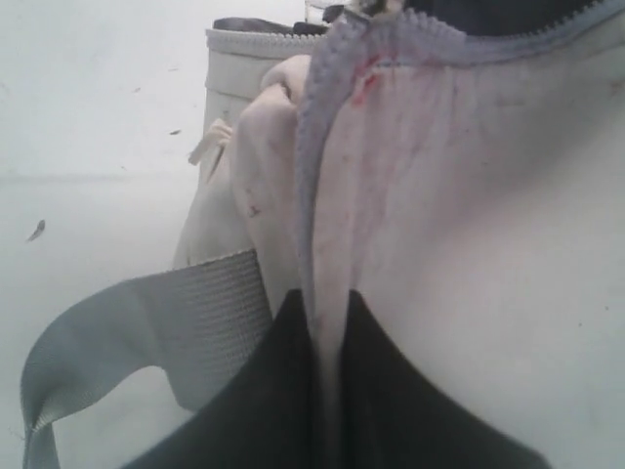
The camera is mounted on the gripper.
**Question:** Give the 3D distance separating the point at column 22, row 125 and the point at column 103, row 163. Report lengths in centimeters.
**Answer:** Approx. 4.9 centimeters.

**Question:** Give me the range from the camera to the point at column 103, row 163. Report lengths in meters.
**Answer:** Approx. 0.263 meters.

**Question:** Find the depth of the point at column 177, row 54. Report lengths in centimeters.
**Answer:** Approx. 29.1 centimeters.

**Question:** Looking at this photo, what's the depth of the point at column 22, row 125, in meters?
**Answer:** Approx. 0.265 meters.

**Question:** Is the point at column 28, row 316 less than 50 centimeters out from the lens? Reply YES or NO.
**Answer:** YES.

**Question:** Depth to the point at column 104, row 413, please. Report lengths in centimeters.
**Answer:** Approx. 22.5 centimeters.

